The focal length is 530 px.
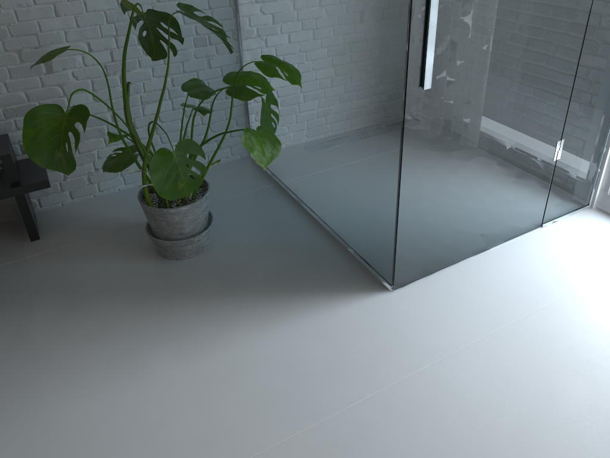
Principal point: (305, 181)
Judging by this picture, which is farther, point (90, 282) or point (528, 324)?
point (90, 282)

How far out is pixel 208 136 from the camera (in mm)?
2968

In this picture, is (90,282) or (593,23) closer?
(593,23)

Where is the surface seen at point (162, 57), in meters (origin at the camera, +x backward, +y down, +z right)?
(-2.28, -0.54, -0.62)

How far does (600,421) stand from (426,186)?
0.89 meters

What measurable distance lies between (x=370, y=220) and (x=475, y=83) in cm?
65

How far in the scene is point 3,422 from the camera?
5.33 ft

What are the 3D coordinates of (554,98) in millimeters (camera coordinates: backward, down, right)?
(-2060, -326, 976)

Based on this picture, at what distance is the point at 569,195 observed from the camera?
2.42m

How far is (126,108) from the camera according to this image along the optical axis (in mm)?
2059

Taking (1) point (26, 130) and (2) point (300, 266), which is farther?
(2) point (300, 266)

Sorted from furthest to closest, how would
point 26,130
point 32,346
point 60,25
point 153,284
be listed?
point 60,25 > point 153,284 > point 32,346 > point 26,130

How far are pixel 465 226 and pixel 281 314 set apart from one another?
818mm

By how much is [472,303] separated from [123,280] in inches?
55.5

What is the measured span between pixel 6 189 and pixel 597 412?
2373mm

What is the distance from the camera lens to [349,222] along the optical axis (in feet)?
7.37

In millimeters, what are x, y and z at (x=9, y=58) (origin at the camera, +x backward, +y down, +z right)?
(-2333, -549, -1311)

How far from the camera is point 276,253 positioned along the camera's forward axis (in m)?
2.32

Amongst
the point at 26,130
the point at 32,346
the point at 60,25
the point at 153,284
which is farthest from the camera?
the point at 60,25

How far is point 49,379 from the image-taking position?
1.76 metres

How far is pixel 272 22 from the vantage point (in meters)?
2.40

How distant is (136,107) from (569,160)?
81.9 inches

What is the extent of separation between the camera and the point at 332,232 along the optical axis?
242 cm
